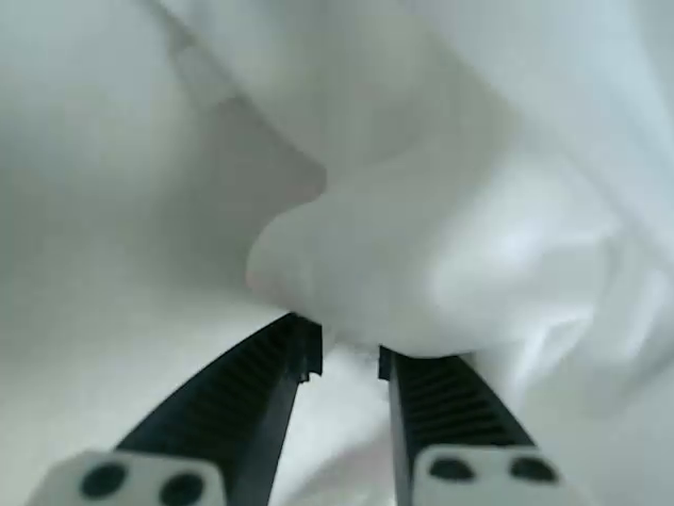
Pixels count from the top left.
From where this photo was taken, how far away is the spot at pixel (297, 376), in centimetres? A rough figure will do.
Close to 13 cm.

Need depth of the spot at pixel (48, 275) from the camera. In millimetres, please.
Maybe 120 mm.

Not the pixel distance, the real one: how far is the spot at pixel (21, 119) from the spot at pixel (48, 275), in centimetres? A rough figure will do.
roughly 4 cm

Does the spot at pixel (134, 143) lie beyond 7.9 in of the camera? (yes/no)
no

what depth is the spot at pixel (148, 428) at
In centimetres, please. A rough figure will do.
9 cm or so.

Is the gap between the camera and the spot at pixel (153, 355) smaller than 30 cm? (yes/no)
yes

